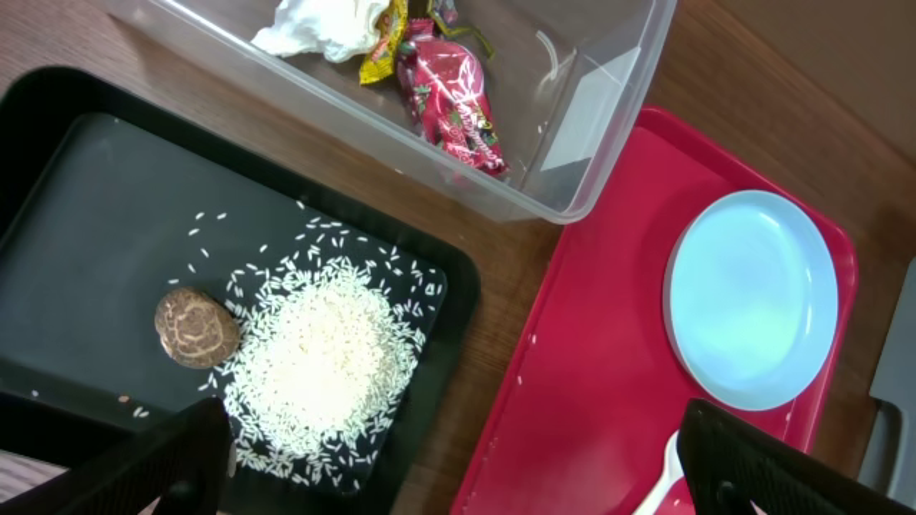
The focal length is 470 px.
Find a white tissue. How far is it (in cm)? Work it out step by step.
Position in the image: (319, 26)
Endpoints: (258, 31), (378, 31)
Apparent span = 378 - 258 = 120 px
Physical span ≈ 7.4 cm
Distance from the camera = focal length × physical span / apparent span = 470 × 7.4 / 120 = 29.0 cm
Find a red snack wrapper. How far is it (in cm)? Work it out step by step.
Position in the image: (440, 70)
Endpoints: (411, 112), (483, 88)
Apparent span = √((483 - 411)² + (112 - 88)²) = 76 px
Physical span ≈ 5.0 cm
Distance from the camera = focal length × physical span / apparent span = 470 × 5.0 / 76 = 30.9 cm
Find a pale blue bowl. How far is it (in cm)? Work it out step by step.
Position in the image: (752, 276)
Endpoints: (750, 190), (750, 409)
Apparent span = 409 - 190 = 219 px
Physical span ≈ 18.5 cm
Distance from the camera = focal length × physical span / apparent span = 470 × 18.5 / 219 = 39.7 cm
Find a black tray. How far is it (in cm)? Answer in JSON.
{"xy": [72, 120], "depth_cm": 26.6}
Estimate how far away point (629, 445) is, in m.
0.367
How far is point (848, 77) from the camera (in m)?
0.463
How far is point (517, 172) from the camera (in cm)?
35.0
